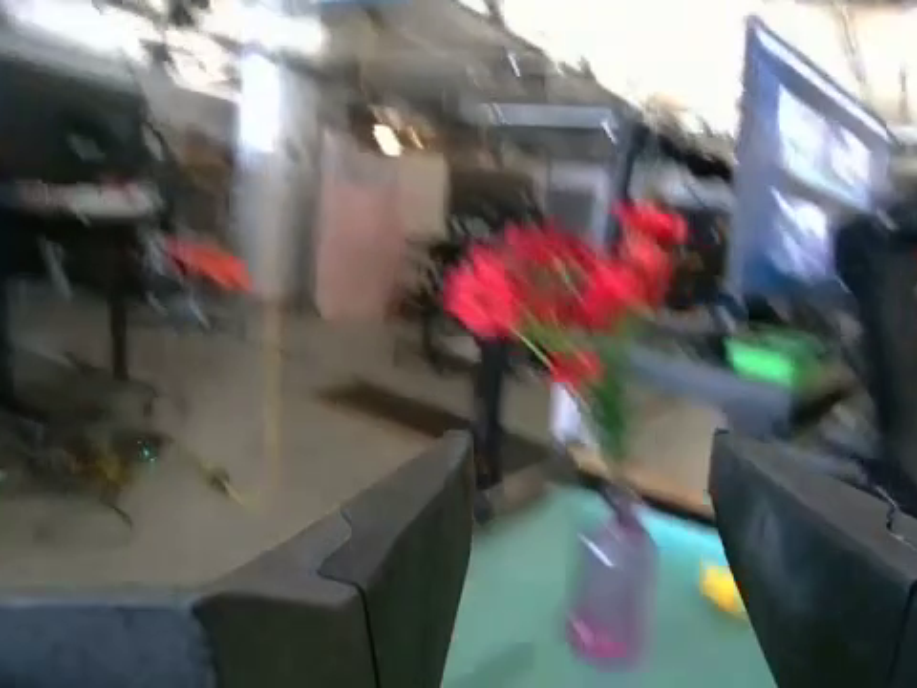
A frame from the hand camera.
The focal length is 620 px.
Q: Reading the camera's view from left to right, is the gripper reached before the pink vase?
A: yes
Q: If you cut the picture in two and binned the half with the pink vase, which half, left or right, did you bin?
A: right
Q: If the image is revealed gradually from the bottom up, which of the red bloom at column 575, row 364 or the pink vase appears first?
A: the pink vase
